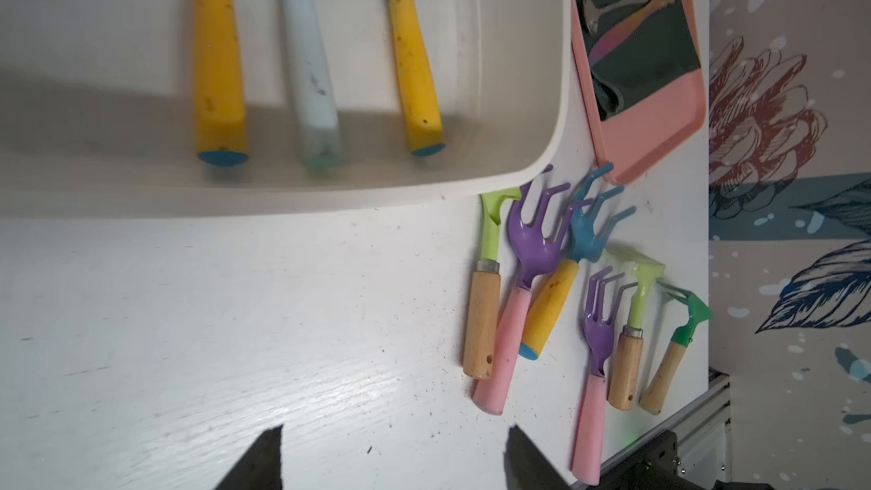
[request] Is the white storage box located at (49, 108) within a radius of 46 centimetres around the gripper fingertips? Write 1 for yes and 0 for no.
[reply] 1
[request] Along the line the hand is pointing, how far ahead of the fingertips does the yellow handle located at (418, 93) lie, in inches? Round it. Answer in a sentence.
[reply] Counting only the direction the gripper points, the yellow handle located at (418, 93) is ahead of the jaw tips by 8 inches.
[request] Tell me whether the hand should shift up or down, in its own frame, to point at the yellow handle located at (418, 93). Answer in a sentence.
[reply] For pointing at the yellow handle located at (418, 93), the required vertical shift in the gripper frame is up.
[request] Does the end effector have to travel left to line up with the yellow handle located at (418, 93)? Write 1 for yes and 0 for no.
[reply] 0
